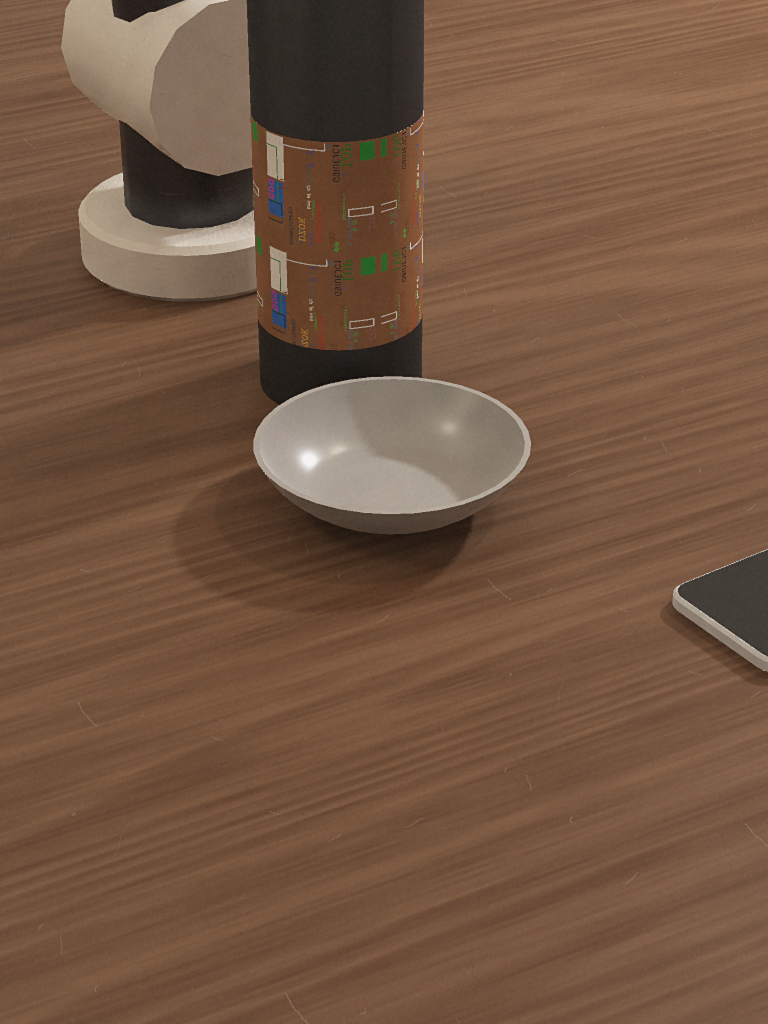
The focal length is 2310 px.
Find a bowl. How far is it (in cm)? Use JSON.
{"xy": [392, 452], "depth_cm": 117.7}
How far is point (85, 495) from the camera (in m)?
1.150
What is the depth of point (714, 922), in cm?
87.9
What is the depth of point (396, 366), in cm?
121.5
